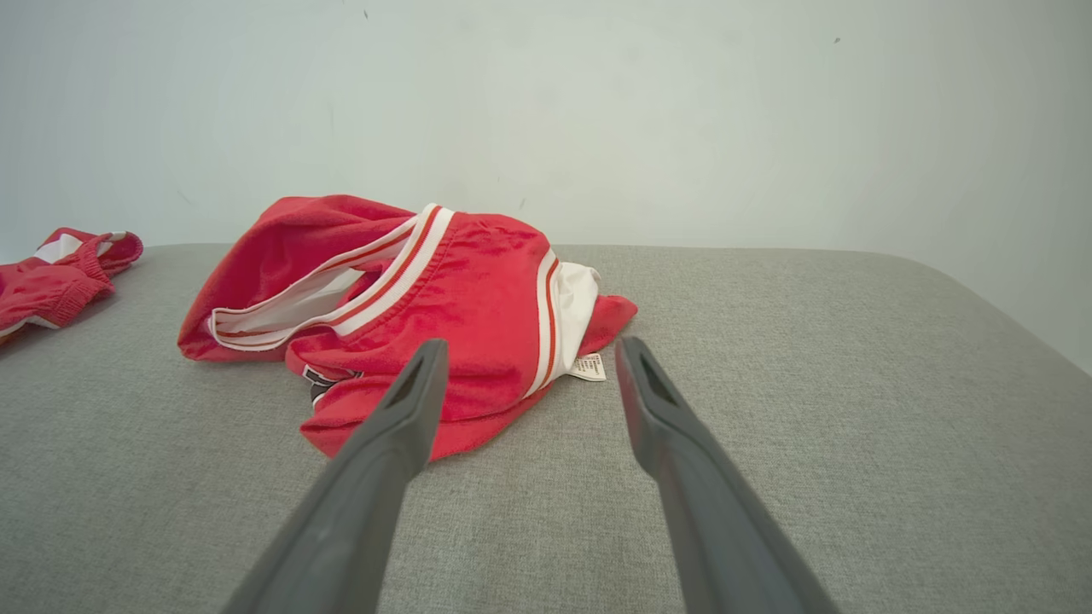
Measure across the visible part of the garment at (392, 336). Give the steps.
Physical size ≈ 15.3 cm
Opposite edges: (316, 446), (478, 214)
Apparent size = √((478 - 316)² + (446 - 214)²) = 283 px
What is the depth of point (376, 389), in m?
0.224
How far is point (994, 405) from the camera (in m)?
0.246
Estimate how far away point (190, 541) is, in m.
0.198
